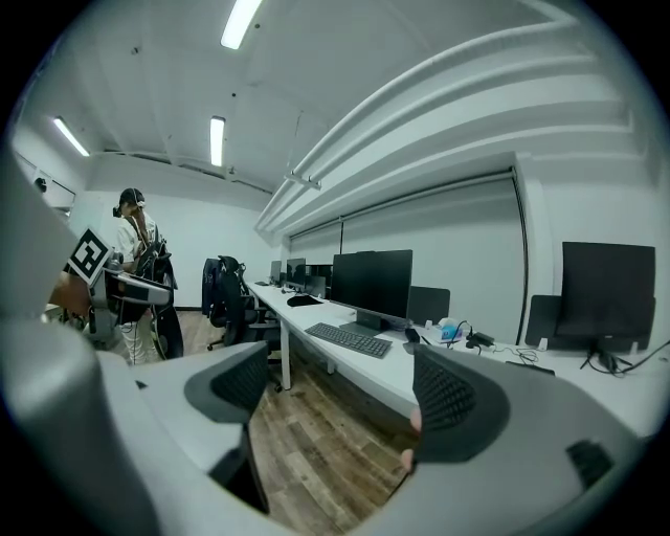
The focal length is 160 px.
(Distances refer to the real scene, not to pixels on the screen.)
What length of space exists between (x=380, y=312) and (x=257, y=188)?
4641mm

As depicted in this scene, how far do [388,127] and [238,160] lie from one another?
3630 mm

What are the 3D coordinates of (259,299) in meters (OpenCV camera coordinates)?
(-1.160, 0.491, 2.176)

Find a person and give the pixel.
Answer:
(130,239)

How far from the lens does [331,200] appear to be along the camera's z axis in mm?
1951

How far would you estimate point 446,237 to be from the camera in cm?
102.2

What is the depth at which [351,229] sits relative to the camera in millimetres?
1890

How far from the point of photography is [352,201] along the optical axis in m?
1.565

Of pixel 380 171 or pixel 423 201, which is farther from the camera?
pixel 380 171

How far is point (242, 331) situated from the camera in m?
1.298

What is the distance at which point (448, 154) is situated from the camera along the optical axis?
80.0 cm

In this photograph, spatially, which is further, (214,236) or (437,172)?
(214,236)

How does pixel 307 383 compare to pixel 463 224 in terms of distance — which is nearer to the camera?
pixel 463 224

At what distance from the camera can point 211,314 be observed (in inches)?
63.21

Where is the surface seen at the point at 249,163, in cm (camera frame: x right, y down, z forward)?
(-202.6, -238.1, 299.7)

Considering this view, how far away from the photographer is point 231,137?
215.5cm

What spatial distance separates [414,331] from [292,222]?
2824mm

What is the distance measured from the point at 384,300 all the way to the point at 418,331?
1.064ft
